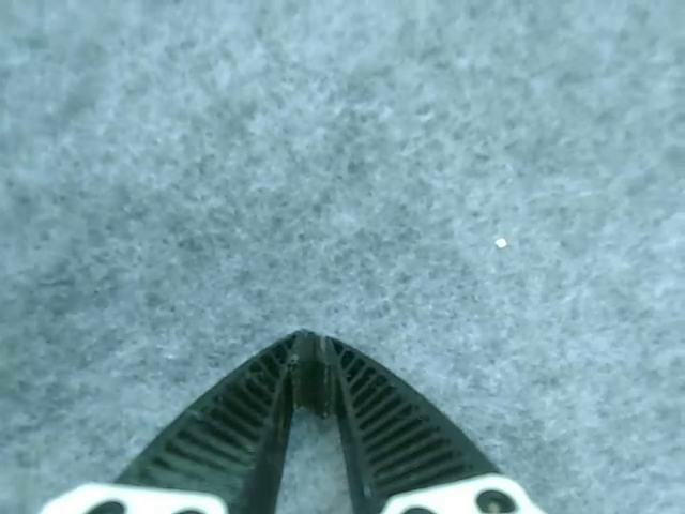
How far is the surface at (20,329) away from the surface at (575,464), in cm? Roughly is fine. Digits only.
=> 14
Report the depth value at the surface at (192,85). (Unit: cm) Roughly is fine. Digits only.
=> 11
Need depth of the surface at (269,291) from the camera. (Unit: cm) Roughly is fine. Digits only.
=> 12
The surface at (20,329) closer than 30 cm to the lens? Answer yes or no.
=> yes
